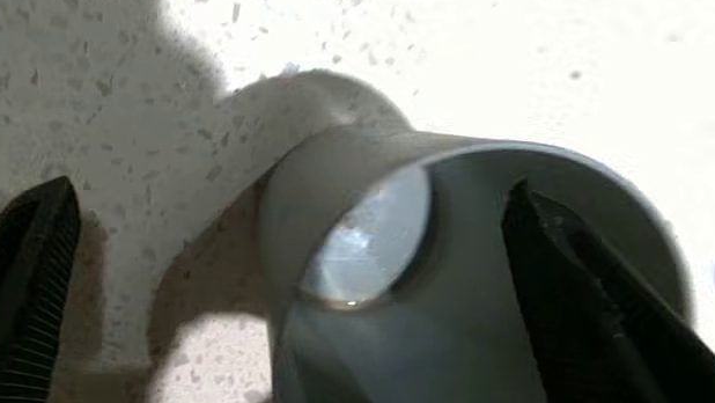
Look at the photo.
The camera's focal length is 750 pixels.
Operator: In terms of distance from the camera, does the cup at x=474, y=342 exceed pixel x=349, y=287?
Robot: nope
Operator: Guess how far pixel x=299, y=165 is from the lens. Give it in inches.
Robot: around 8.3 in
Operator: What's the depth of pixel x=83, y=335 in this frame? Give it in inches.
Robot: around 8.9 in
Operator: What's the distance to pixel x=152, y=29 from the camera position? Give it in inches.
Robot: around 8.6 in
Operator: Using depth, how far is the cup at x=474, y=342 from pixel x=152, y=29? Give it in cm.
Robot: around 12.8 cm
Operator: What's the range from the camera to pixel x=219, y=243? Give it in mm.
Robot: around 232 mm
